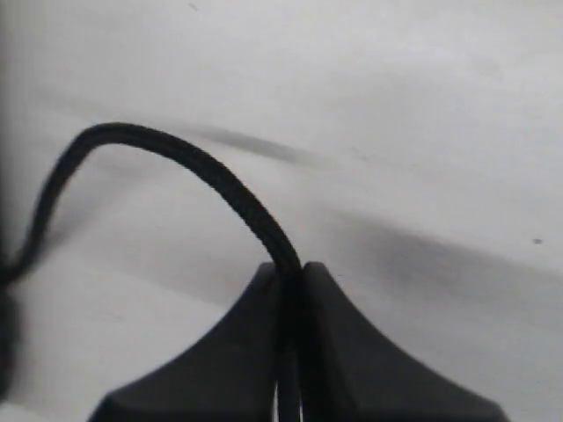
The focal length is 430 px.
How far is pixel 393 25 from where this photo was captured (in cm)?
16.4

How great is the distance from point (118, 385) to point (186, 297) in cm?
6.9

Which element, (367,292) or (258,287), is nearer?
(258,287)

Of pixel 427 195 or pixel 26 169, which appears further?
pixel 26 169

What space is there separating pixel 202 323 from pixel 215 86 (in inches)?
4.46

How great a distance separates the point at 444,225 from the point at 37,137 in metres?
0.19

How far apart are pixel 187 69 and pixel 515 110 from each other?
0.13m

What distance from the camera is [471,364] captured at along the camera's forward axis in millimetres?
186

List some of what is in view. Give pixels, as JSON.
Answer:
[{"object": "cord", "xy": [221, 185]}]

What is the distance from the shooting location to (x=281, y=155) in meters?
0.19

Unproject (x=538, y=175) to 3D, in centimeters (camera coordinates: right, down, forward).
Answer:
(9.7, -0.7, 16.5)

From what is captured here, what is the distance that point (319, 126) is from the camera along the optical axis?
179 mm

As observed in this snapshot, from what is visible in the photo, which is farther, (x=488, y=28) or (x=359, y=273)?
(x=359, y=273)

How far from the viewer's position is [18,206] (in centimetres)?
22.2

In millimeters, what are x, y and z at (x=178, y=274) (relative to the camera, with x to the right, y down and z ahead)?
(-50, 39, 211)

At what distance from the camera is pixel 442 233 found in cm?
17.8

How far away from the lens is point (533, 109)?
0.526 feet

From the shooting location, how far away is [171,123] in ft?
0.64
